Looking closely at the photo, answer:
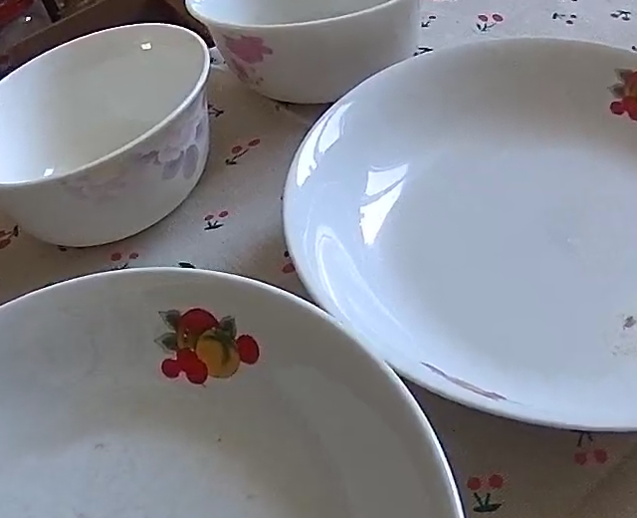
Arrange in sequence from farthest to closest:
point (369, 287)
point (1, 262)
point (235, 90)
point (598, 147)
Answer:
1. point (235, 90)
2. point (1, 262)
3. point (598, 147)
4. point (369, 287)

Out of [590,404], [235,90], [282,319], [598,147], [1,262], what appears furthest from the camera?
[235,90]

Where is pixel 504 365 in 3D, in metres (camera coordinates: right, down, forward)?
(0.057, 0.031, 0.220)

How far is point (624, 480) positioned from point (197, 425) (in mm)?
117

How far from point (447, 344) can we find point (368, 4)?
0.622 ft

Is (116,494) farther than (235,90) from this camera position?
No

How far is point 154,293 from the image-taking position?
0.586 ft

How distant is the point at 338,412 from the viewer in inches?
5.98

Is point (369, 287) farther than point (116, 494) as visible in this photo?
Yes

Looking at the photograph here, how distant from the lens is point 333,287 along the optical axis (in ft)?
0.702

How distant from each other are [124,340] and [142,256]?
0.111 m

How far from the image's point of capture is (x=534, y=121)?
28.8 cm

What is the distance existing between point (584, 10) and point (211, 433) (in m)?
0.311

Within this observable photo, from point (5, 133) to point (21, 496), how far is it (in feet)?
0.622

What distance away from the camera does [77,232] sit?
0.897 ft

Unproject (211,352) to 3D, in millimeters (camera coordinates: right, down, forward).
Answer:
(-25, 22, 173)

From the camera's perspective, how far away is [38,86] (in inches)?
12.46

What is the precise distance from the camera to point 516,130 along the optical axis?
0.952 feet

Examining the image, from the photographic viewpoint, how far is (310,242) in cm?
22.8

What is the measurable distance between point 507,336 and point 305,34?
14.0 centimetres

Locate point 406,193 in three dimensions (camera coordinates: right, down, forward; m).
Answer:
(0.033, -0.024, 0.274)

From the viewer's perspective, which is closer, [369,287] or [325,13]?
[369,287]

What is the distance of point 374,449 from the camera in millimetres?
143
